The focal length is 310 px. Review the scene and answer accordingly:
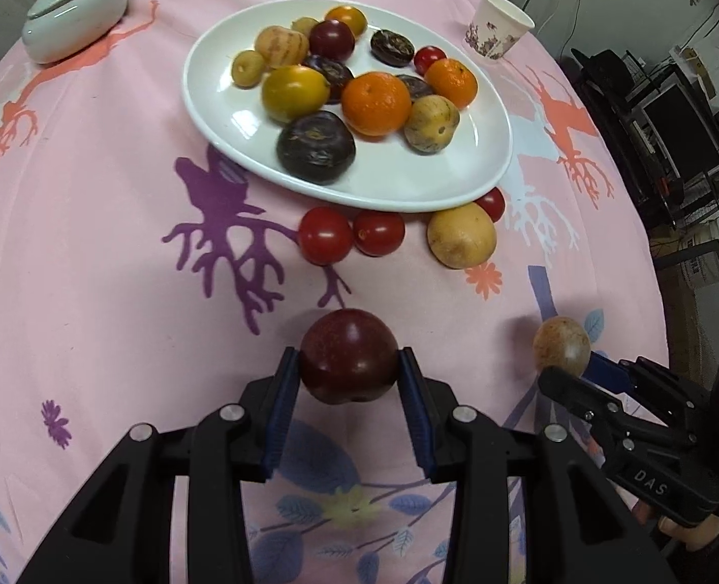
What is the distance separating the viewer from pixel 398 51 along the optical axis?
21.4cm

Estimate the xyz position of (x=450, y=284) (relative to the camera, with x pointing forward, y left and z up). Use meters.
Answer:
(0.195, -0.059, 0.004)

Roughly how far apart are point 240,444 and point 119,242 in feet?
0.48

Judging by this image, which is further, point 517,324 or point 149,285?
point 517,324

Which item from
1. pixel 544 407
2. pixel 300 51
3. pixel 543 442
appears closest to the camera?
pixel 543 442

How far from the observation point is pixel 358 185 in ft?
0.60

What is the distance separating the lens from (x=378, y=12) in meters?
0.22

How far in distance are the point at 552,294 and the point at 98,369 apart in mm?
319

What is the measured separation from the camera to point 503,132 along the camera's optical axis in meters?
0.21

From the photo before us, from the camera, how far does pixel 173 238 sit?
152 mm

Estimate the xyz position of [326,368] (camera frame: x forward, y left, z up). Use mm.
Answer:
(109, 11, -27)

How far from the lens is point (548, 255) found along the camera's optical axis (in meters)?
0.23

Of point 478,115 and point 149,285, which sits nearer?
point 149,285

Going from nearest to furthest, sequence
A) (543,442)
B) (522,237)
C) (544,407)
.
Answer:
(543,442) → (544,407) → (522,237)

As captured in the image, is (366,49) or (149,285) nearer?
(149,285)

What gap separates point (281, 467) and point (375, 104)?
21.6cm

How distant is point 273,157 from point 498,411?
0.712 feet

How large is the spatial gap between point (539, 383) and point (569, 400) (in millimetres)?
23

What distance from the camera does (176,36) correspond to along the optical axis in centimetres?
18.1

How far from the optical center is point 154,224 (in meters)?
0.15

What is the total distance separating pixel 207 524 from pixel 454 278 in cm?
18.6

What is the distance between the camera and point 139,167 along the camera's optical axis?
15.2 cm

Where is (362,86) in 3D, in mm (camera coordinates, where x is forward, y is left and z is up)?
(166, -3, 129)
